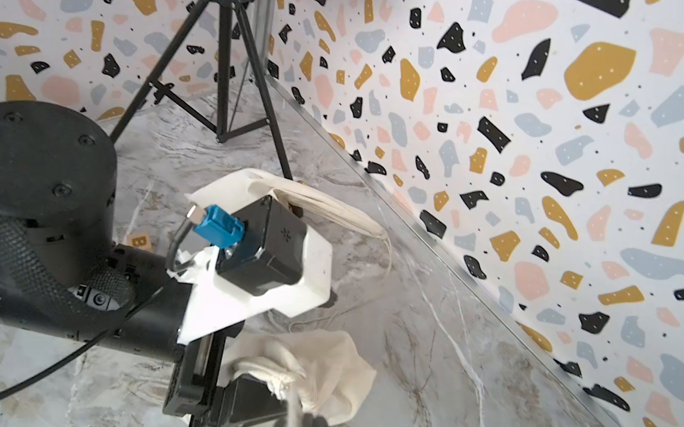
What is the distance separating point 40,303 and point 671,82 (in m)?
0.570

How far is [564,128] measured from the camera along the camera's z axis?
50.5cm

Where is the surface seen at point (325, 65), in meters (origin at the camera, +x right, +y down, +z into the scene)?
(-0.038, -0.273, 0.745)

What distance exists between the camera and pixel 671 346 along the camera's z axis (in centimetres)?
50.4

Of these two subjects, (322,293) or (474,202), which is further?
(474,202)

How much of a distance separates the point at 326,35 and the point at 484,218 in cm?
42.3

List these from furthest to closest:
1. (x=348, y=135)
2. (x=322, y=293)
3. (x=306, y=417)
(x=348, y=135) → (x=322, y=293) → (x=306, y=417)

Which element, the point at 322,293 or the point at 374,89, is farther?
the point at 374,89

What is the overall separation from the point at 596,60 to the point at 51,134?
1.741ft

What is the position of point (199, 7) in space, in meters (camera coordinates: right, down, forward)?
(-0.194, -0.258, 0.488)

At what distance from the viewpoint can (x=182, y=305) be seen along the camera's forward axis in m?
0.200

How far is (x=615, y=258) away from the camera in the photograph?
516 mm

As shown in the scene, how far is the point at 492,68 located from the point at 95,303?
21.16 inches

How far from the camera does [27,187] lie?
0.417 ft

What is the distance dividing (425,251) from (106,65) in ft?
2.144

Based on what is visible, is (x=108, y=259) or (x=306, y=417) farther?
(x=108, y=259)

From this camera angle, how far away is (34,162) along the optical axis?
0.133 m

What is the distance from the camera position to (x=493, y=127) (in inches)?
22.23

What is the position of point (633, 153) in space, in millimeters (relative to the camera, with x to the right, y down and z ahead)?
(330, -63, 466)

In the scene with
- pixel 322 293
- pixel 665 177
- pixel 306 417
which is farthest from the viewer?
pixel 665 177

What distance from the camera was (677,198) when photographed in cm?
45.3

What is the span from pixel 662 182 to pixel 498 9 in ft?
0.883

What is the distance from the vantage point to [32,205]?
0.125 metres
